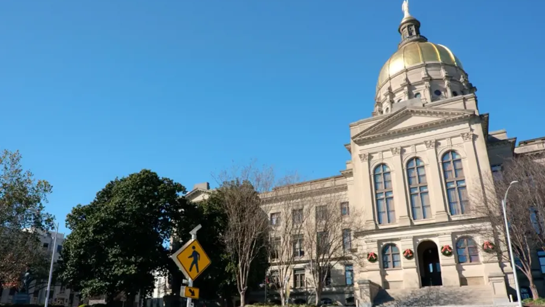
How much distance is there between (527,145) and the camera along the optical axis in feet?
137

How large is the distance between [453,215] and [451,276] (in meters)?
5.43

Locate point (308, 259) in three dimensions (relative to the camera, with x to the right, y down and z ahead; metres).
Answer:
(3.66, 10.77, 39.92)

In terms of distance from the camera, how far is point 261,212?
34.5 metres

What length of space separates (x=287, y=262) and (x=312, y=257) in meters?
3.58

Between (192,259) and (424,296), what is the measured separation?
1075 inches

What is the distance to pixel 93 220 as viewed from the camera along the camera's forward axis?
3570cm

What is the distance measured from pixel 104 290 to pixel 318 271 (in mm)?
18429

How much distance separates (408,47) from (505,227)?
42.6 m

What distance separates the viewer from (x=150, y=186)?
3857 cm

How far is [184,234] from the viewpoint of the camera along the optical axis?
39396mm

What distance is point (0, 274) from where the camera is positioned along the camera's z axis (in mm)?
38394

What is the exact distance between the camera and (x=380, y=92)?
62.1 m

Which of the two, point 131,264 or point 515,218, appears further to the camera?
point 131,264

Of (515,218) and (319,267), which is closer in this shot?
(515,218)

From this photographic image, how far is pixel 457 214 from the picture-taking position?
116 feet

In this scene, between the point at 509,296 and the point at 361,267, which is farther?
the point at 361,267

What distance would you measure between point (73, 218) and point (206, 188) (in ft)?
61.3

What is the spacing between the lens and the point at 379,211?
128 feet

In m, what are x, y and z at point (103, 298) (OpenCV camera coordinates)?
(-21.77, 18.72, 51.17)

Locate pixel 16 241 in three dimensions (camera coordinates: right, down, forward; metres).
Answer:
(-25.27, 8.70, 39.58)
